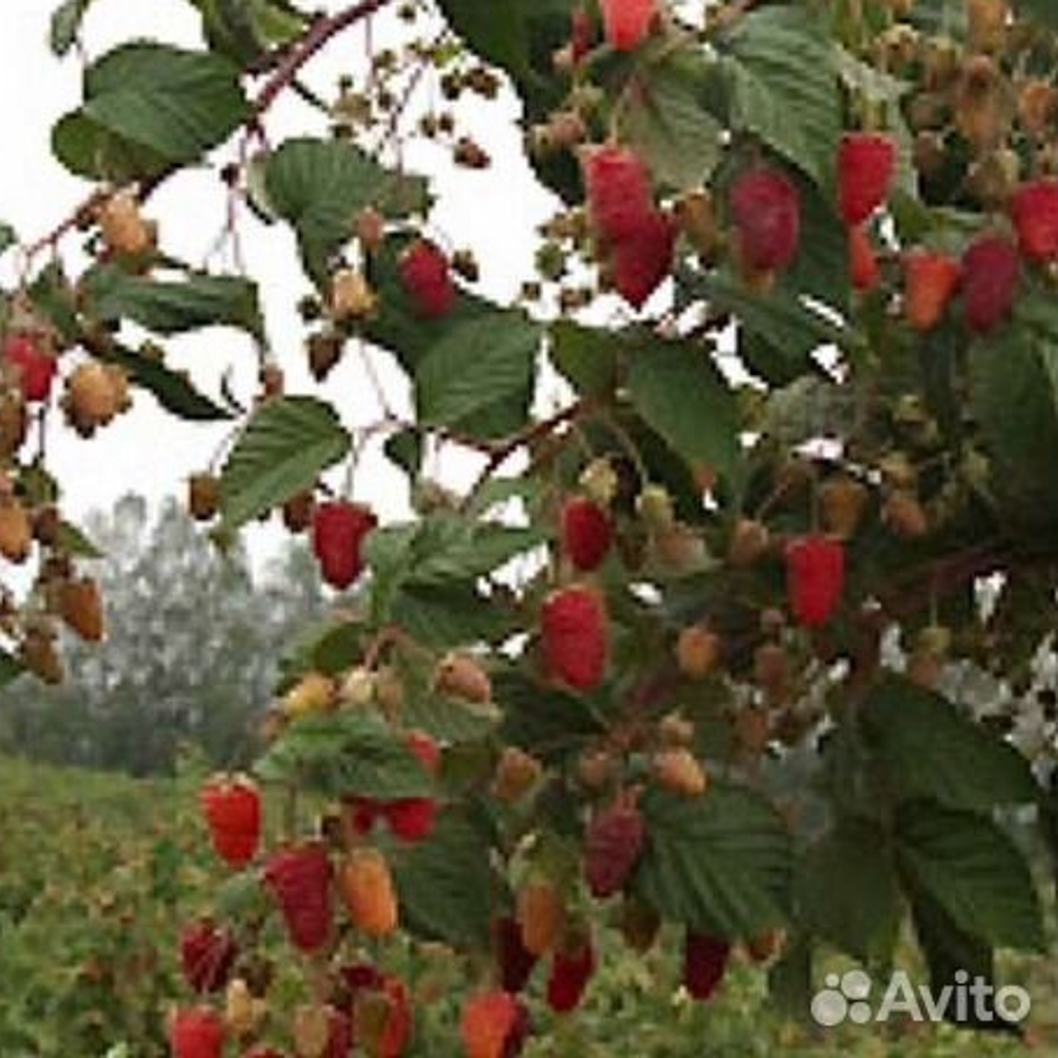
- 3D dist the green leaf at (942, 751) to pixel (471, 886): 0.18 m
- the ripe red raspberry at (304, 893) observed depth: 1.16 m
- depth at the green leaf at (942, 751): 1.33 m
